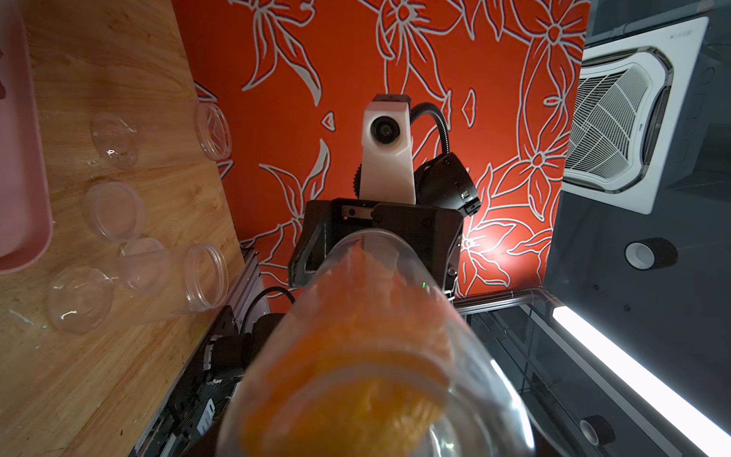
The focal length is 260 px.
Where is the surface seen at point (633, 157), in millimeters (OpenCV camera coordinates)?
(1535, -347, 1487)

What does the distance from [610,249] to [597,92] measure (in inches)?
59.12

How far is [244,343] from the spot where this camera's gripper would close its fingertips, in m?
0.440

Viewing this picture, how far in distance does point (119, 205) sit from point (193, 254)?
134 mm

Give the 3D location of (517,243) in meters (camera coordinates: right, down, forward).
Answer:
(0.473, 0.068, 0.818)

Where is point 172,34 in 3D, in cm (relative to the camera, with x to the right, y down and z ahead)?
(-34.6, -30.5, 44.6)

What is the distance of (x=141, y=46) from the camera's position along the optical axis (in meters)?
0.365

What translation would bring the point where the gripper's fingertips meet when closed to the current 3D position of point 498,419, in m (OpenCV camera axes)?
(0.036, 0.002, -0.023)

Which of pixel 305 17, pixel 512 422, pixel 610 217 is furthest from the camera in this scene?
pixel 610 217

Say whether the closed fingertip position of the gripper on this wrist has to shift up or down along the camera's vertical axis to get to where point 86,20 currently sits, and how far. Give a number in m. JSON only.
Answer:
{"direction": "up", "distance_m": 0.259}

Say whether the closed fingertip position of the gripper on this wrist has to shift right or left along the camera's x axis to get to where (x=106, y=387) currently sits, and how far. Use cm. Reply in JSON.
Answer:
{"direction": "left", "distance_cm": 26.6}

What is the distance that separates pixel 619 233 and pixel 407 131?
3.036 meters

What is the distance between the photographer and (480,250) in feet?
2.662

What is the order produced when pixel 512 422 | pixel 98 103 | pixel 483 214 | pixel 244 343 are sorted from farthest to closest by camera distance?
pixel 483 214 > pixel 244 343 > pixel 98 103 > pixel 512 422

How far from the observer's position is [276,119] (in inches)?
24.28

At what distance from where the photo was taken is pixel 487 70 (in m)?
0.636

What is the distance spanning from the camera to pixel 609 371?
0.630 m

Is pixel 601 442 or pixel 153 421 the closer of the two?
pixel 153 421

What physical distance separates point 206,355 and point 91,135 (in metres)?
0.327

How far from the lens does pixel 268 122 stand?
2.023ft

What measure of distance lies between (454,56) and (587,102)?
167.4cm

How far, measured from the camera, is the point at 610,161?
1.604m

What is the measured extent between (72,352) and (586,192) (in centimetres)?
240.1

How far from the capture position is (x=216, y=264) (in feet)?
0.896

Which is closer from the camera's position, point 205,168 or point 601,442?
point 205,168

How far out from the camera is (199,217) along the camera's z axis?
0.461 metres

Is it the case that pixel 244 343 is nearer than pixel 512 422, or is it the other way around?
pixel 512 422
